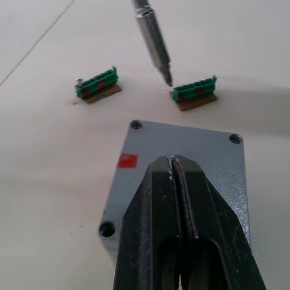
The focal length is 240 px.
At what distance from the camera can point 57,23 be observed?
1.001 ft

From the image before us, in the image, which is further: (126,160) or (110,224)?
(126,160)

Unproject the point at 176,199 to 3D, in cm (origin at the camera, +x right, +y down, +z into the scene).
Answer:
(0.9, 1.6, 6.8)

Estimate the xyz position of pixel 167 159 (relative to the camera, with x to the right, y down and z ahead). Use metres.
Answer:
(0.010, 0.007, 0.107)

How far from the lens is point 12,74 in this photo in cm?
24.4

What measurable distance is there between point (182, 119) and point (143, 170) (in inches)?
4.39

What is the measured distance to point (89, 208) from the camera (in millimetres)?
147

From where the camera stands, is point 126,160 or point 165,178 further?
point 126,160

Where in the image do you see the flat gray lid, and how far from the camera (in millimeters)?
(195, 152), 125 millimeters

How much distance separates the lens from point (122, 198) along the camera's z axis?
0.10 m

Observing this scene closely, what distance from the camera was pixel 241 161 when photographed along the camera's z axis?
0.12 meters

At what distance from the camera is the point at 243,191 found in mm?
109

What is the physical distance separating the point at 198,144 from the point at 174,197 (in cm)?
6.5

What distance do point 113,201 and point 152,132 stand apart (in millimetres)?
50

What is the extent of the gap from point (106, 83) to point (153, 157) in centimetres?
13.0

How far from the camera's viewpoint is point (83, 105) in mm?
220

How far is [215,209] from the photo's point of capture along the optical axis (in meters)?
0.07

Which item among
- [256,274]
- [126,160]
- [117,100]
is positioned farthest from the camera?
[117,100]
